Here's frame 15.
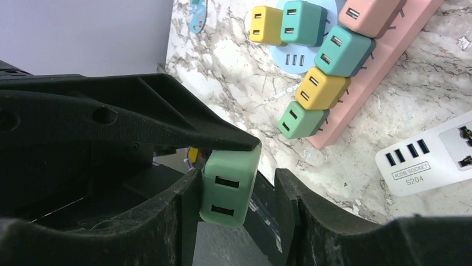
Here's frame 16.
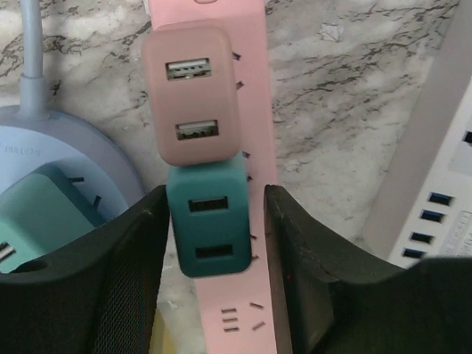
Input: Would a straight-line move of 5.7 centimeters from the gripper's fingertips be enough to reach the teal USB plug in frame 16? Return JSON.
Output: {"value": true}
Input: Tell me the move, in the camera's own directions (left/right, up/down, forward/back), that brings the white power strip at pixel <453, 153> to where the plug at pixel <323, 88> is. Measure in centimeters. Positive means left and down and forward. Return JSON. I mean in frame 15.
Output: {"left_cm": 9.5, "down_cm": -6.2, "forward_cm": 4.2}
